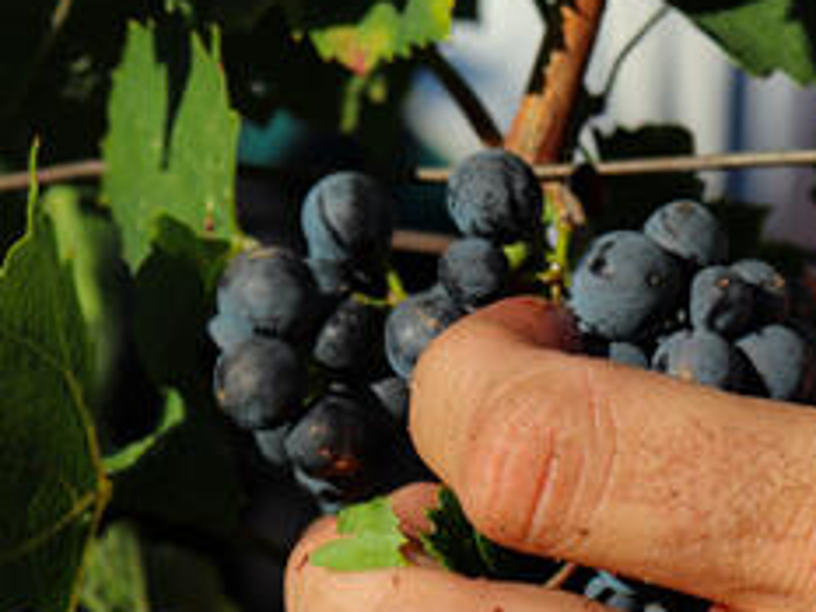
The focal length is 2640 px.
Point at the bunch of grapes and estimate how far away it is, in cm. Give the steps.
Pixel: (372, 340)
Edges: (218, 340), (814, 306)
Size in the image = sqrt((814 - 218)^2 + (340 - 306)^2) = 597 px
Physical size ≈ 8.3 cm
Depth = focal length * physical size / size in the image = 2640 * 8.3 / 597 = 36.7 cm
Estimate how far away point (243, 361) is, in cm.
36.8
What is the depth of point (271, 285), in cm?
36.7
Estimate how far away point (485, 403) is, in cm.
33.6
